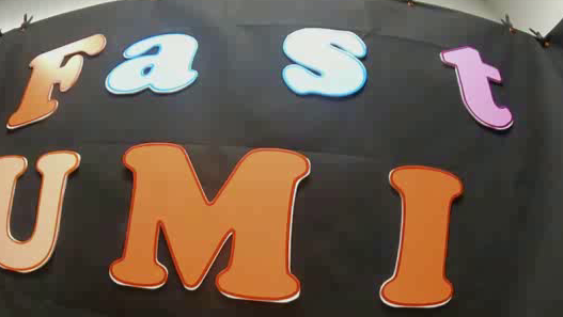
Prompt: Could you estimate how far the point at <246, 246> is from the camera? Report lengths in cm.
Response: 51.0cm.

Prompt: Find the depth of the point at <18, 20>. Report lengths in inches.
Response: 36.6in.

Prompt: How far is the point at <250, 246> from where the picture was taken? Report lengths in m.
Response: 0.511m.

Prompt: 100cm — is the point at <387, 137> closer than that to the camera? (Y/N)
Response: Y.

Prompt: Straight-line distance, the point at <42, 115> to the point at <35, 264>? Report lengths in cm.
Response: 37.8cm.

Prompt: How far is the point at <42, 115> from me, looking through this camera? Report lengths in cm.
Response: 63.5cm.

